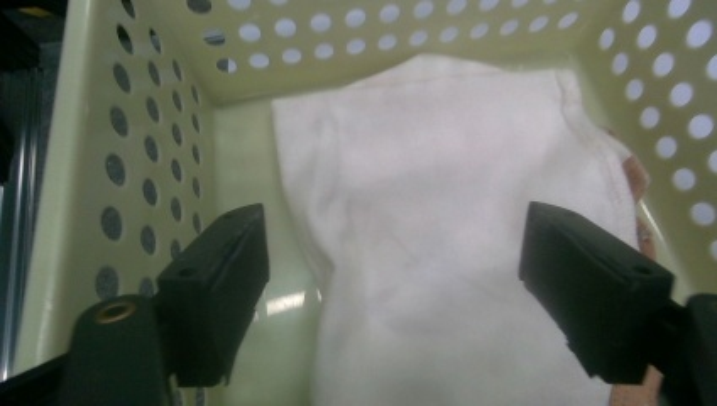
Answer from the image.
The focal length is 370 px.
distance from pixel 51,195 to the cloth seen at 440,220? My estimate is 4.8 inches.
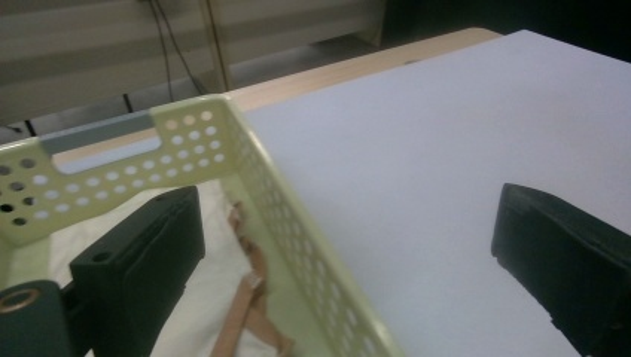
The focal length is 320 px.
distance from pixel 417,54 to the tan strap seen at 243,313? My estimate is 21.5 inches.
